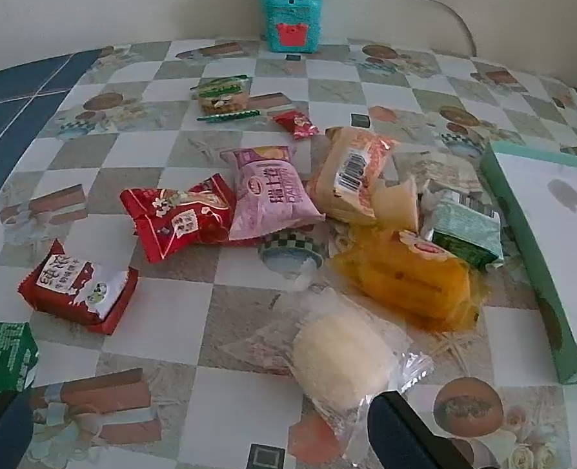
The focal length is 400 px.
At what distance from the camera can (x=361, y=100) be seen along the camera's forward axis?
1.437ft

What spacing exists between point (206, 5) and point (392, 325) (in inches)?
20.80

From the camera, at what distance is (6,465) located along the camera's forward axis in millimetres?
65

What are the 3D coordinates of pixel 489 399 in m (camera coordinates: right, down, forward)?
(0.139, 0.100, 0.222)

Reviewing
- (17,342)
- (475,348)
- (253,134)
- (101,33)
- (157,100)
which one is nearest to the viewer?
(17,342)

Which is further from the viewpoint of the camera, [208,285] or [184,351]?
[208,285]

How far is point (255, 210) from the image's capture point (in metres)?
0.27

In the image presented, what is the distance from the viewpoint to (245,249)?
0.957 ft

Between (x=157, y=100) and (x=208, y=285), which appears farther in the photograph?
(x=157, y=100)

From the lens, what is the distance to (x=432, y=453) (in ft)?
0.25

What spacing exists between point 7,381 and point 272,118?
0.34 m

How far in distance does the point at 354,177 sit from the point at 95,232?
21.2 cm

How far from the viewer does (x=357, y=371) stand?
19.8 cm

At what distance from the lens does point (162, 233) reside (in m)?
0.26

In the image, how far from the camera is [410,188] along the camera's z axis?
0.919ft

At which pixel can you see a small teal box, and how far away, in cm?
(290, 17), 47.8 cm

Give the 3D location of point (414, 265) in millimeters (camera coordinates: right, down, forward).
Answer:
(78, 17, 236)

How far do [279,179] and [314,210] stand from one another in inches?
1.32
